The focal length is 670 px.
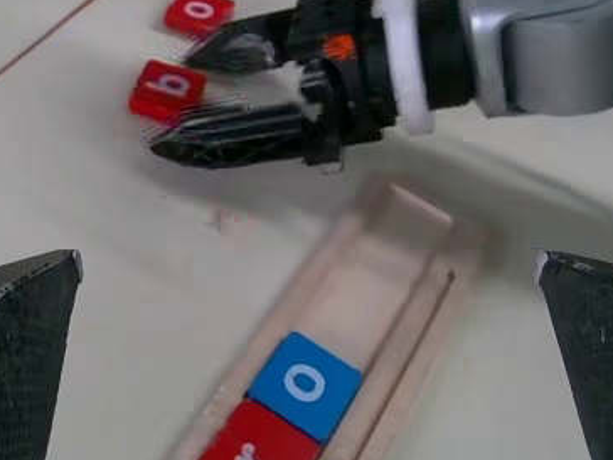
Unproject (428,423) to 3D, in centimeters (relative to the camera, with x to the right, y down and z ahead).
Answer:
(4.2, 6.8, 23.9)

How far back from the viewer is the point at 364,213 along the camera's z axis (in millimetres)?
288

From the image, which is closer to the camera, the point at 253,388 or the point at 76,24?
the point at 253,388

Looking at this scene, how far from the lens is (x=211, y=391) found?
0.23 metres

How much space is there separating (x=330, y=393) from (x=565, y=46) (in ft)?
0.46

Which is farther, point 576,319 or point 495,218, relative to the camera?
point 495,218

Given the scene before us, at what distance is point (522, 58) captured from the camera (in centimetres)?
24.0

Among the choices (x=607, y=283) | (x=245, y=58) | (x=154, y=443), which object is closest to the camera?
(x=607, y=283)

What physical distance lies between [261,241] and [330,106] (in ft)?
0.20

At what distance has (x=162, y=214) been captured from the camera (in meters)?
0.27

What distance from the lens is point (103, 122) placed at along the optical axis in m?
0.29

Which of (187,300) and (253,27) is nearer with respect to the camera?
(187,300)

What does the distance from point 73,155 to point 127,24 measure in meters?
0.09

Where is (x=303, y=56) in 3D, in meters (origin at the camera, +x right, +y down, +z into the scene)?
(-0.001, -0.067, 0.259)

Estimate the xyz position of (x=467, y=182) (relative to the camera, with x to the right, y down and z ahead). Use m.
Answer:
(0.074, -0.022, 0.315)

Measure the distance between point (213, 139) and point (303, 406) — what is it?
4.42 inches

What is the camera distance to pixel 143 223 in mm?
261

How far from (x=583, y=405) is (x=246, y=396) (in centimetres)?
14.4

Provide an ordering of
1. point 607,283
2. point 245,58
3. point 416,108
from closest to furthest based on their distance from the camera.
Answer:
point 607,283, point 416,108, point 245,58

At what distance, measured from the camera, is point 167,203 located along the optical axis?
270 millimetres

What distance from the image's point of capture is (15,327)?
74 millimetres

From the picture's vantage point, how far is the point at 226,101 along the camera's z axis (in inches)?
12.36

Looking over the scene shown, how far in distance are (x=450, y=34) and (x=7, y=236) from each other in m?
0.18
